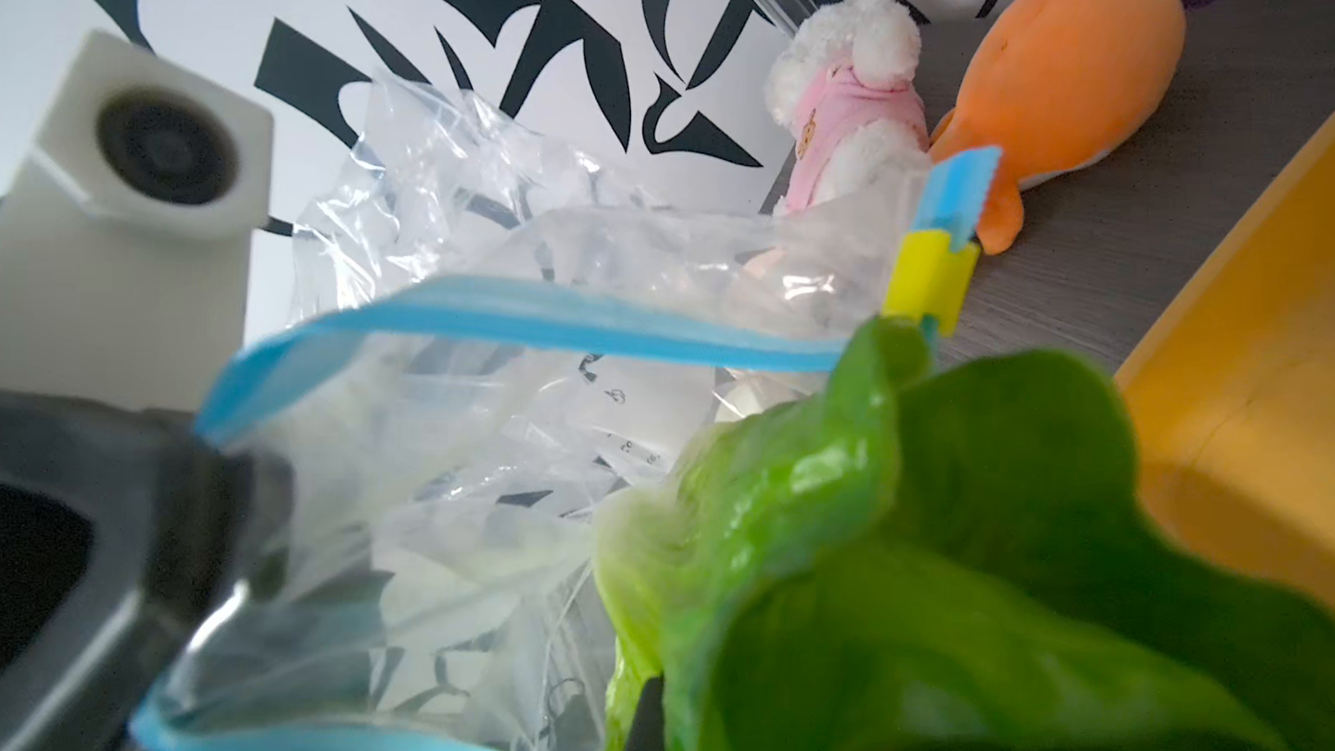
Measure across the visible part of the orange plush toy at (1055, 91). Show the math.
Physical size ≈ 9.9 cm
Edge pixels: (994, 24), (1110, 151)
Size in pixels = √((1110 − 994)² + (151 − 24)²) = 172 px
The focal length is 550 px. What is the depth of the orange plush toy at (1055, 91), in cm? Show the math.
Distance from the camera = focal length × physical size / size in pixels = 550 × 9.9 / 172 = 31.7 cm
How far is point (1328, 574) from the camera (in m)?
0.232
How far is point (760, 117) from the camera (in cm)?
68.1
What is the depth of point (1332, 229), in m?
0.240
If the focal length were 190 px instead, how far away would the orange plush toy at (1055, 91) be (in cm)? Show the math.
Distance from the camera = focal length × physical size / size in pixels = 190 × 9.9 / 172 = 10.9 cm
